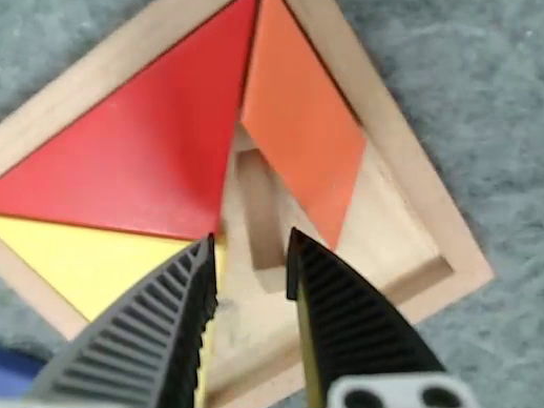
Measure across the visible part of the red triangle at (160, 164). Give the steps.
Real size: about 4.9 cm
Endpoints: (109, 96), (211, 231)
Size in the image = sqrt((211 - 109)^2 + (231 - 96)^2) = 169 px
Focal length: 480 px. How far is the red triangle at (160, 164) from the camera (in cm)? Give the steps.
Depth = focal length * real size / size in the image = 480 * 4.9 / 169 = 13.9 cm
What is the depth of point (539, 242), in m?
0.162
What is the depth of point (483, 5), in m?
0.128
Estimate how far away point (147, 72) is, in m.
0.127
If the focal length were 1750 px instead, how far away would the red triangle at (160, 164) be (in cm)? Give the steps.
Depth = focal length * real size / size in the image = 1750 * 4.9 / 169 = 50.7 cm
